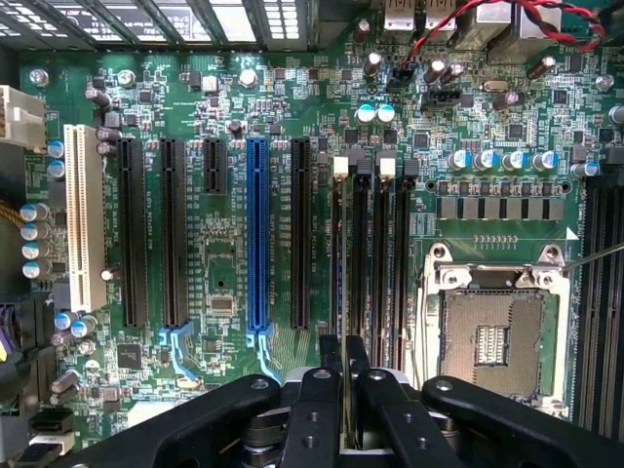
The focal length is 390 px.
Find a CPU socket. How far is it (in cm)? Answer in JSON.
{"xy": [492, 332], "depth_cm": 19.0}
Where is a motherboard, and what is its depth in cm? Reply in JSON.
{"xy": [225, 245], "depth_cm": 18.9}
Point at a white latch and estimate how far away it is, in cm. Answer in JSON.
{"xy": [340, 169], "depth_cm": 16.8}
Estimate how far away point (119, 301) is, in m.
0.192
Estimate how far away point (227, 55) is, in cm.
18.2
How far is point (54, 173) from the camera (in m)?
0.178
